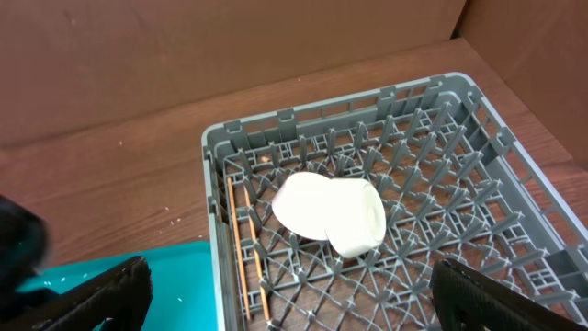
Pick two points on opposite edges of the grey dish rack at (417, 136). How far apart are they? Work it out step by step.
Actual size ≈ 49.2 cm
Edges: (209, 208), (560, 197)
Apparent size = √((560 − 209)² + (208 − 197)²) = 351 px
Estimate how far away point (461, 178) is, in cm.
51.9
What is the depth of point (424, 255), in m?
0.467
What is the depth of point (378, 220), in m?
0.420
